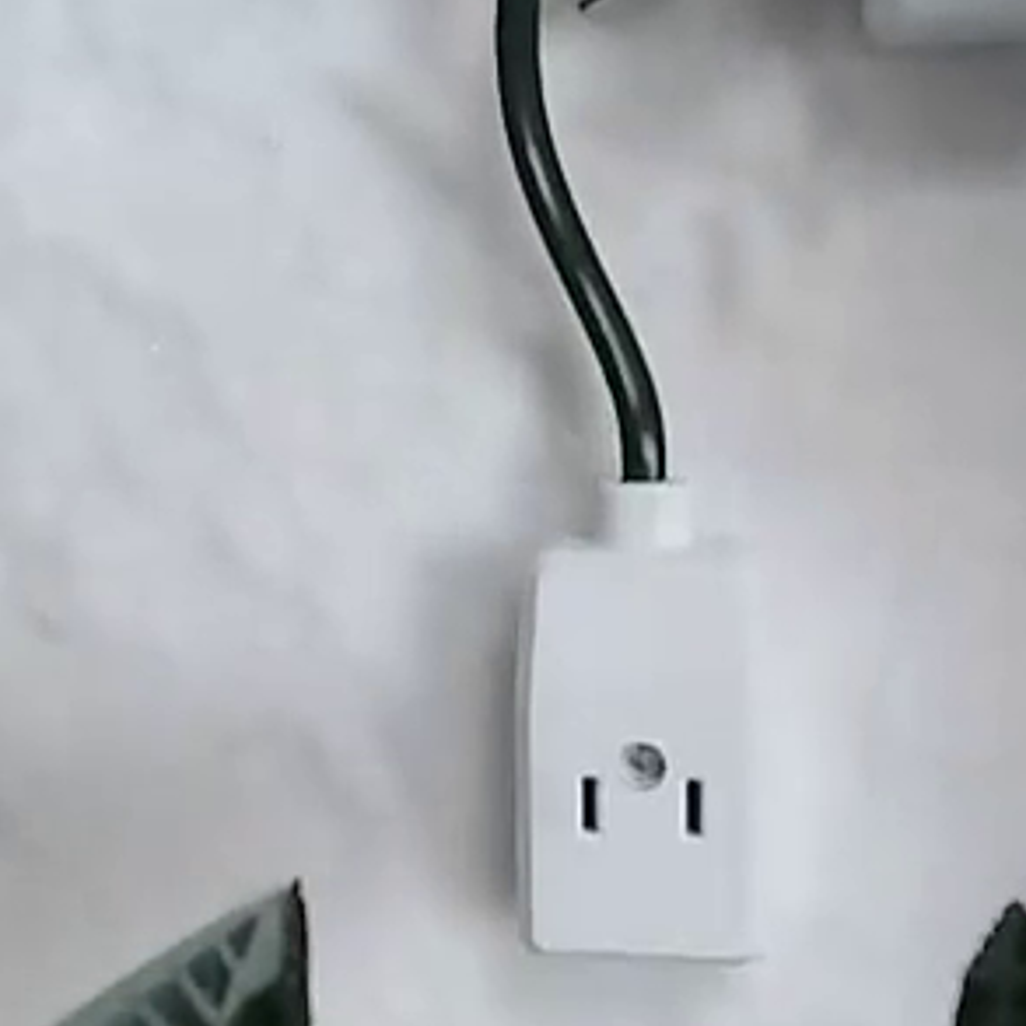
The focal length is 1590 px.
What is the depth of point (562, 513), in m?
0.186
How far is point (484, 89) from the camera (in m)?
0.177
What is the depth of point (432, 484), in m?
0.187
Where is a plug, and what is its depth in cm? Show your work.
Pixel: (639, 660)
Edge pixels: (634, 484), (639, 954)
Size in the image = √((639 − 634)² + (954 − 484)²) = 470 px
Physical size ≈ 5.4 cm
Depth = focal length × physical size / size in the image = 1590 × 5.4 / 470 = 18.3 cm
